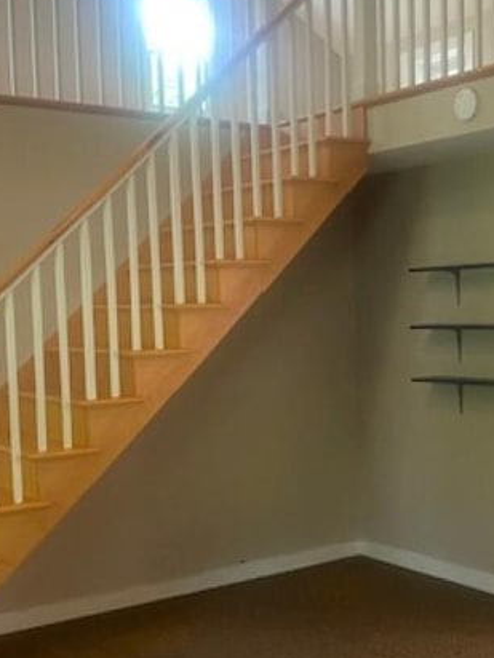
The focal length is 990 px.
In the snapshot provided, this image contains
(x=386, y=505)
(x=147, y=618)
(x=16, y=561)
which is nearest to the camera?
(x=16, y=561)

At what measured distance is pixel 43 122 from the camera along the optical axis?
4933 millimetres

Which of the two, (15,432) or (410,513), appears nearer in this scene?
(15,432)

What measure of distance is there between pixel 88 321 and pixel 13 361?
0.32 meters

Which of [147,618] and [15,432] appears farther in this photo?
[147,618]

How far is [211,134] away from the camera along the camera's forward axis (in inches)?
176

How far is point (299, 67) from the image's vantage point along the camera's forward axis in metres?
5.30

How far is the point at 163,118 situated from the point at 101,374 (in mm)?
1505

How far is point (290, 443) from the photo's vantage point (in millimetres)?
5604

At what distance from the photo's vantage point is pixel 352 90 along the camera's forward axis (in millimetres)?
5078

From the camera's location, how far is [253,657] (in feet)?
13.8

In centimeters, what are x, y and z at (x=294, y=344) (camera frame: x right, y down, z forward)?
(28, 9, 561)

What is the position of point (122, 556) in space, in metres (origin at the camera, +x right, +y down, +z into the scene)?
(-0.63, 1.16, 5.06)

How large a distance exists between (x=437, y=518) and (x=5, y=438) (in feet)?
7.68

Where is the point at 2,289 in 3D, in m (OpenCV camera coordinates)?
(-0.90, -0.14, 3.81)

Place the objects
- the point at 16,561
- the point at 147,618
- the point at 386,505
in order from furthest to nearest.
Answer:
the point at 386,505 > the point at 147,618 > the point at 16,561

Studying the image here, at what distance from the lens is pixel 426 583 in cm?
521

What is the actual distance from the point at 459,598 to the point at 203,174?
8.54ft

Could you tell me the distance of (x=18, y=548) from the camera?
3799 millimetres

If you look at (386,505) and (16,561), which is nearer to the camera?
(16,561)

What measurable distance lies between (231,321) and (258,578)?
71.0 inches

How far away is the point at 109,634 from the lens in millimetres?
4605

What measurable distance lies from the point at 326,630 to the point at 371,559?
1.27 m
